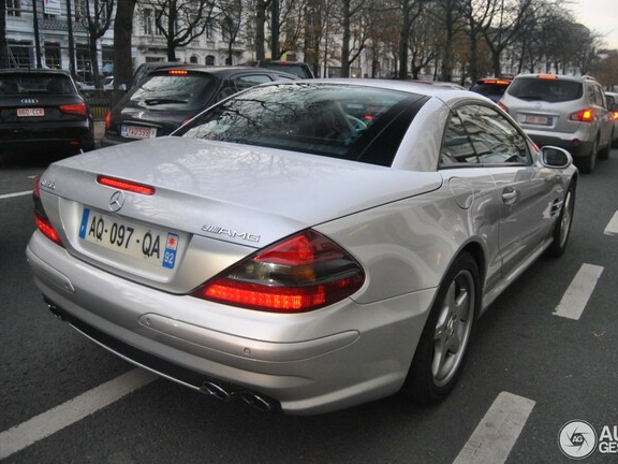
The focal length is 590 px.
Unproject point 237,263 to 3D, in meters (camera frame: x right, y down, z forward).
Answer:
(-0.25, 0.11, 2.09)

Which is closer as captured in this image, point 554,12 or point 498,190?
point 498,190

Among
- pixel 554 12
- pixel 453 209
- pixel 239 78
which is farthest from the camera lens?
pixel 554 12

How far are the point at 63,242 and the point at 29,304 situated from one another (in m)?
1.63

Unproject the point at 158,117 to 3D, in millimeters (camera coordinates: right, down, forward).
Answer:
(-1665, -1263, 6490)

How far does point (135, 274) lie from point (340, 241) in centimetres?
85

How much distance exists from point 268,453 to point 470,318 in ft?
4.35

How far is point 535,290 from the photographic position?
181 inches

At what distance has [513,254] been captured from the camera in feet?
12.3

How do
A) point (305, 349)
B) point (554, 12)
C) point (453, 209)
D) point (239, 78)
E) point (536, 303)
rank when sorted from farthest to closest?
point (554, 12)
point (239, 78)
point (536, 303)
point (453, 209)
point (305, 349)

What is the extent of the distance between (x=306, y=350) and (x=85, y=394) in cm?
144

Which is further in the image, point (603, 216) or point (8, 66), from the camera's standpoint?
point (8, 66)

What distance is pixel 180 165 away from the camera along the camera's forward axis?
2587 mm

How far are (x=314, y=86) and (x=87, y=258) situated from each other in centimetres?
179

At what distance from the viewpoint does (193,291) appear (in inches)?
85.8

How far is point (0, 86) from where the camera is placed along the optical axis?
874 cm

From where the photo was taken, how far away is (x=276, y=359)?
203 centimetres

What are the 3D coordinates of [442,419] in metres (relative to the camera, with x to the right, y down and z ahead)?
(0.63, 0.89, 2.78)

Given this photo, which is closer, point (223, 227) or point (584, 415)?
point (223, 227)

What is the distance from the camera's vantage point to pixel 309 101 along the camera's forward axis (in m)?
3.36

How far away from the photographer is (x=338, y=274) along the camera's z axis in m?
2.12

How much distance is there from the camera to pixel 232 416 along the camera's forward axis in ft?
9.04

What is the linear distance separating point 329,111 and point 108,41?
185 ft
